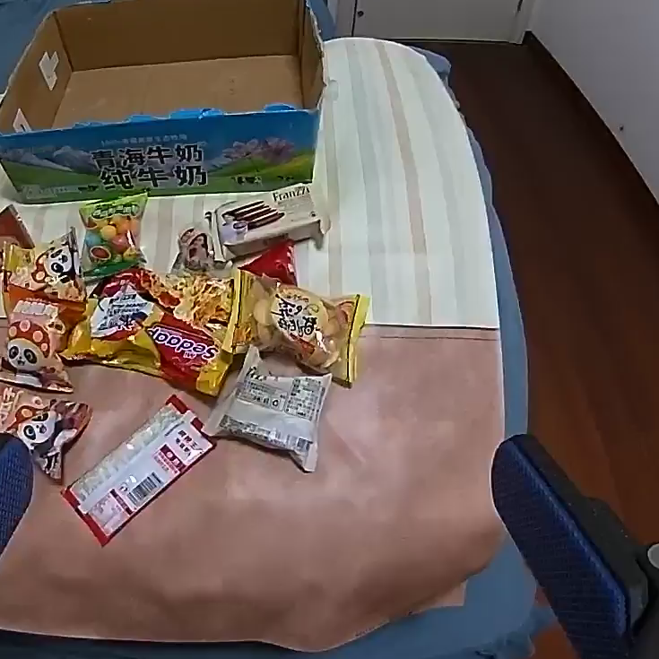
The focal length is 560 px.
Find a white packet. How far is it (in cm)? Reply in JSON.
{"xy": [267, 408], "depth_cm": 44.1}
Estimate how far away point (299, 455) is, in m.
0.43
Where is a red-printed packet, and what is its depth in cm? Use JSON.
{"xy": [173, 437], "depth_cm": 46.0}
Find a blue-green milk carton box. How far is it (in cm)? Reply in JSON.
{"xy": [193, 89], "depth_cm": 68.7}
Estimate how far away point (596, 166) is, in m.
1.88
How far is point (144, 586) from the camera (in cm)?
41.4
